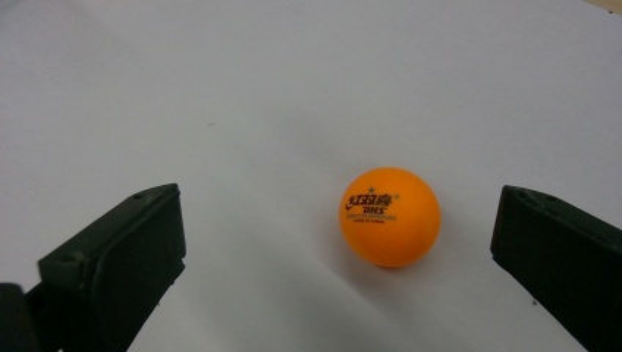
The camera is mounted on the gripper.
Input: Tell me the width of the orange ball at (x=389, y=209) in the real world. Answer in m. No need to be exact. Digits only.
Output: 0.04
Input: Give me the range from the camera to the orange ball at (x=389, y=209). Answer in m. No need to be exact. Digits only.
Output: 0.11
